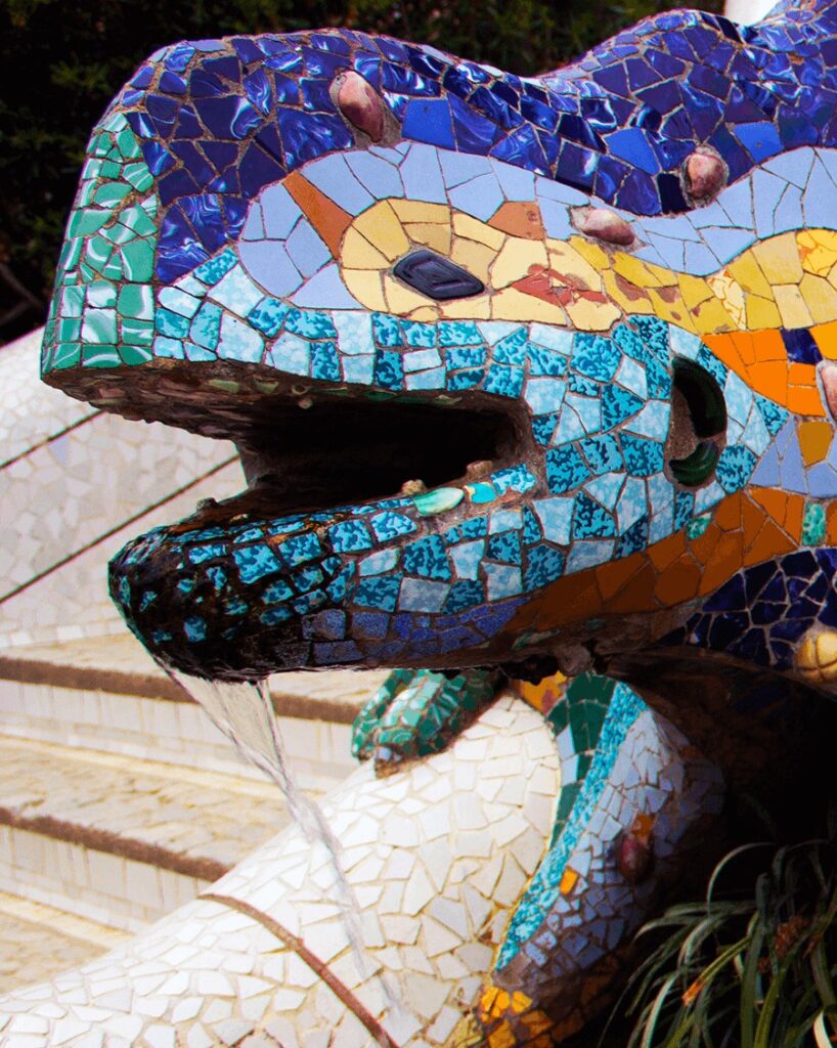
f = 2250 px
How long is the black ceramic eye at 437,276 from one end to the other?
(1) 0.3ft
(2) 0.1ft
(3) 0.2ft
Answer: 1
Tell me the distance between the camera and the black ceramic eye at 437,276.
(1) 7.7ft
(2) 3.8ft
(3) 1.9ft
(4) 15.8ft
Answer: 1
